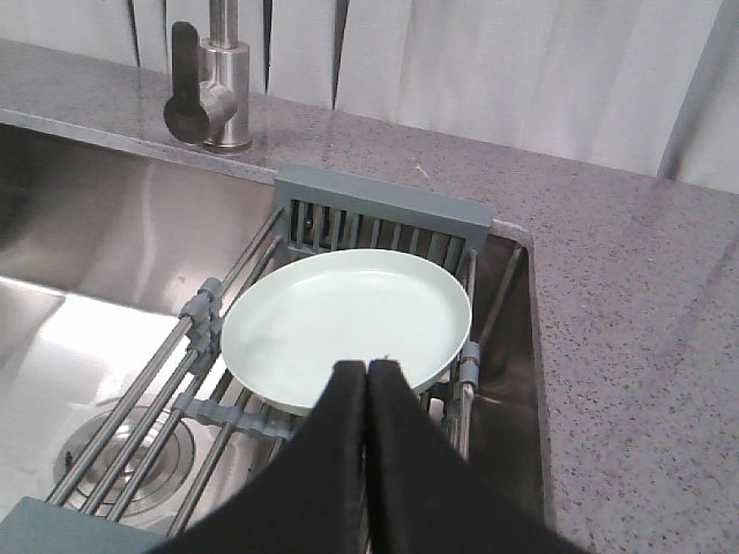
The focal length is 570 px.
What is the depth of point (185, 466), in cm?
46.0
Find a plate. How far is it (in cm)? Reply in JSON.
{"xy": [344, 305], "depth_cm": 46.1}
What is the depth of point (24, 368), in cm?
54.7
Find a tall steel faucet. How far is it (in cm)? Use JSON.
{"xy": [206, 110], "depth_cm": 47.0}
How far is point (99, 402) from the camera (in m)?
0.528
